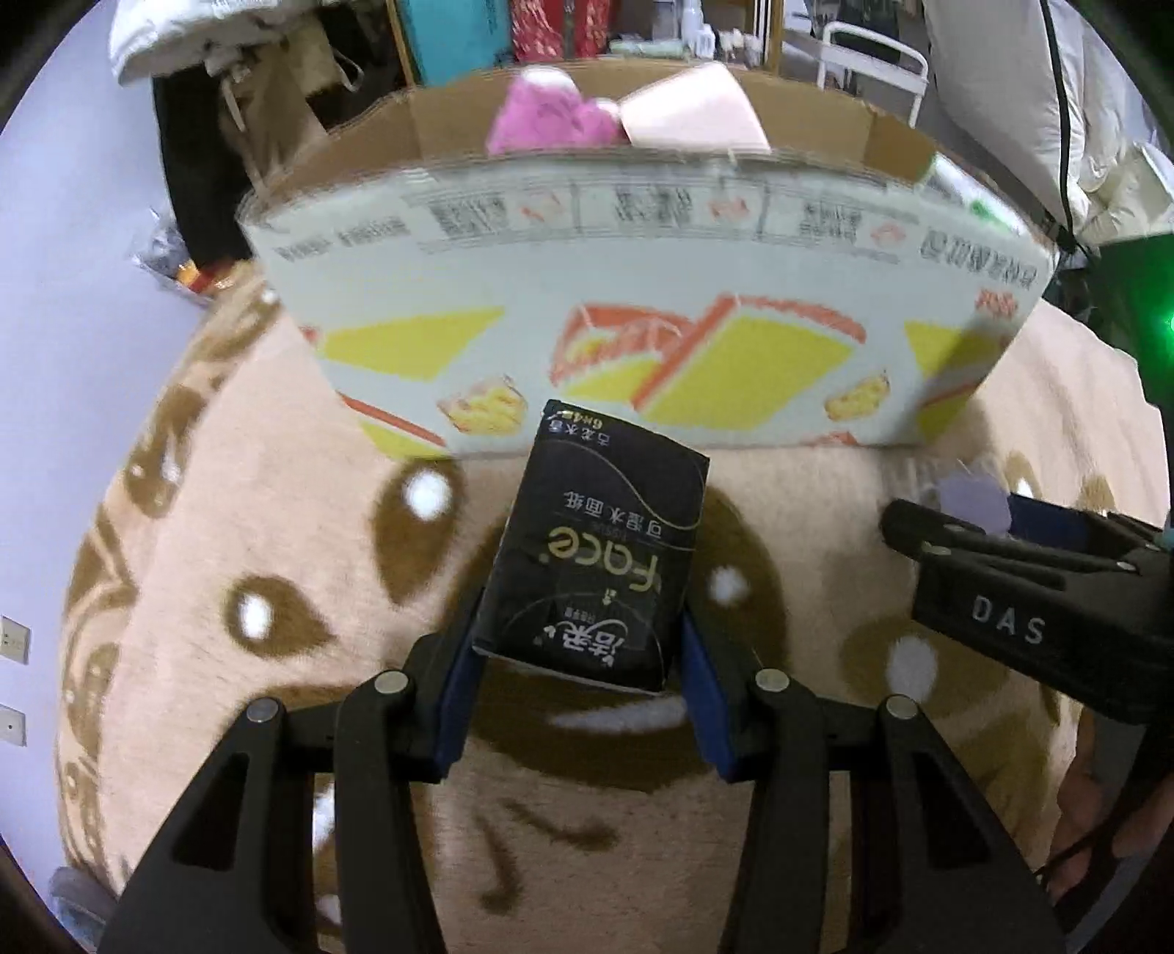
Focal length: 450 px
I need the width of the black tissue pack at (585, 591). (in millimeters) Probably around 44 millimeters.
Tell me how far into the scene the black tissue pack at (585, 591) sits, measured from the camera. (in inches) That's 3.8 inches.
